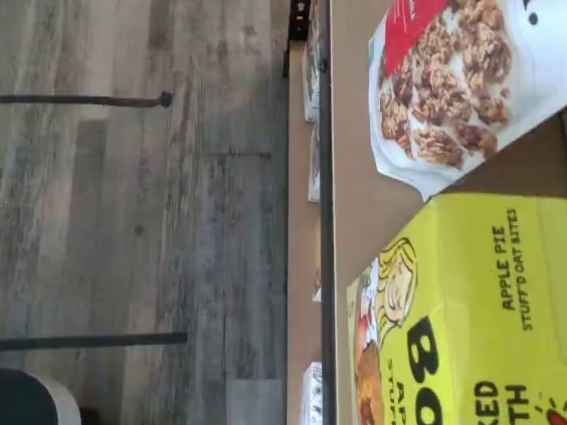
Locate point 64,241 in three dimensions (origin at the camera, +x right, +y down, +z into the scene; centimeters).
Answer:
(-39.2, 5.3, 109.6)

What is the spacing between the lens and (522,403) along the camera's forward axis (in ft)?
0.59

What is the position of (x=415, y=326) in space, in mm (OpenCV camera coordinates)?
(47, 40, 212)

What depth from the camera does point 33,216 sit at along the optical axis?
1.11 meters

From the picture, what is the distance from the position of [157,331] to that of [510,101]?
88.2 centimetres

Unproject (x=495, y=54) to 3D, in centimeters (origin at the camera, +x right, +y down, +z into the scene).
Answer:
(8.9, -6.6, 25.7)

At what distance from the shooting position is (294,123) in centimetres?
111.0

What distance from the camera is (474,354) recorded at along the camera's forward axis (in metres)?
0.19

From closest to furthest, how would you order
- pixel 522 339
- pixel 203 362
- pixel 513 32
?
1. pixel 522 339
2. pixel 513 32
3. pixel 203 362

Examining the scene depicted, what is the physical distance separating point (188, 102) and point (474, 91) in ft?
3.22

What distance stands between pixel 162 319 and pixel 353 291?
2.568 feet

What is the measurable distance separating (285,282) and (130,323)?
0.911 feet

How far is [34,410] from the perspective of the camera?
685 mm

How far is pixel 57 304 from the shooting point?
105.6 centimetres

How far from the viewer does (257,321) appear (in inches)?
41.68

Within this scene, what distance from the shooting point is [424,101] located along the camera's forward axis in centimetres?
30.7

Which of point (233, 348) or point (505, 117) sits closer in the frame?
point (505, 117)

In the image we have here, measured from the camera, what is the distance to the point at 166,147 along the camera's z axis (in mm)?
1168

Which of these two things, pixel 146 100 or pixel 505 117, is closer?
pixel 505 117

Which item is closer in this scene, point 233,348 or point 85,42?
point 233,348

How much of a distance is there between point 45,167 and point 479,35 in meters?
1.03

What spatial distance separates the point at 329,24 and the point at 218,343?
0.73 metres

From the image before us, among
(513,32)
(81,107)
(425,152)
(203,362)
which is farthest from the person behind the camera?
(81,107)
